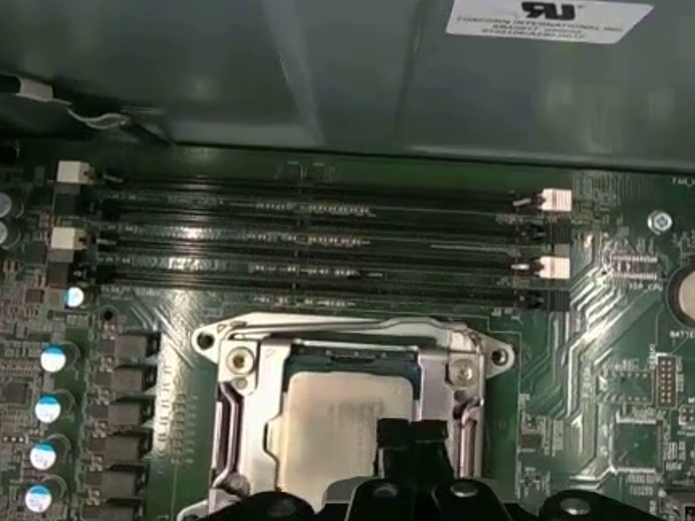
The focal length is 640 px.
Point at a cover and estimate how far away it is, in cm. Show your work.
Location: (250, 407)
Edges: (215, 411), (482, 407)
Apparent size = √((482 − 215)² + (411 − 407)²) = 267 px
Physical size ≈ 8.2 cm
Depth = focal length × physical size / apparent size = 640 × 8.2 / 267 = 19.7 cm
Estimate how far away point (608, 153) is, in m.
0.20
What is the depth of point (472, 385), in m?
0.20
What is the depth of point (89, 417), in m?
0.20
